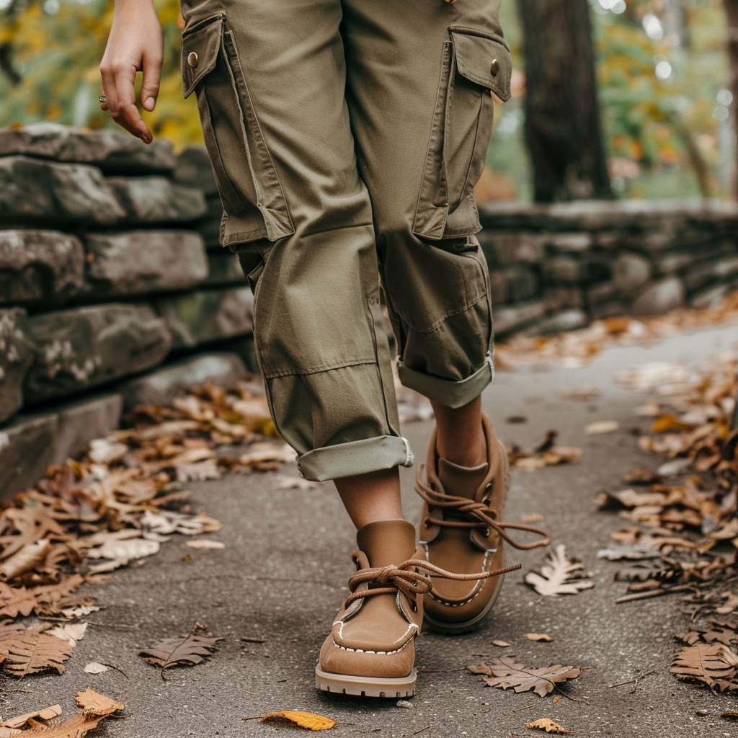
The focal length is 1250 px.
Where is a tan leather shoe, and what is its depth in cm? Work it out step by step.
Position in the image: (465, 533)
Opposite edges: (457, 633), (483, 416)
Apparent size = sqrt((483 - 457)^2 + (633 - 416)^2) = 219 px
Real size ≈ 27.4 cm
Depth = focal length * real size / apparent size = 1250 * 27.4 / 219 = 156.4 cm
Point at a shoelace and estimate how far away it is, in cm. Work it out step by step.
Position in the image: (408, 579)
Opposite edges: (349, 585), (519, 567)
Apparent size = sqrt((519 - 349)^2 + (585 - 567)^2) = 171 px
Real size ≈ 18.8 cm
Depth = focal length * real size / apparent size = 1250 * 18.8 / 171 = 137.4 cm
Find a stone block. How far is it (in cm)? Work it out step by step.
Position in the image: (91, 347)
Opposite edges: (28, 371), (165, 326)
Apparent size = sqrt((165 - 28)^2 + (371 - 326)^2) = 144 px
Real size ≈ 26.1 cm
Depth = focal length * real size / apparent size = 1250 * 26.1 / 144 = 226.6 cm
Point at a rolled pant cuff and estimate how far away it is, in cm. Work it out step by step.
Position in the image: (355, 458)
Opposite edges: (298, 466), (409, 449)
Apparent size = sqrt((409 - 298)^2 + (466 - 449)^2) = 112 px
Real size ≈ 12.5 cm
Depth = focal length * real size / apparent size = 1250 * 12.5 / 112 = 139.5 cm
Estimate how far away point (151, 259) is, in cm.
252.0
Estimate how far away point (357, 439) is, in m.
1.375
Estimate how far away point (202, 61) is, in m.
1.374
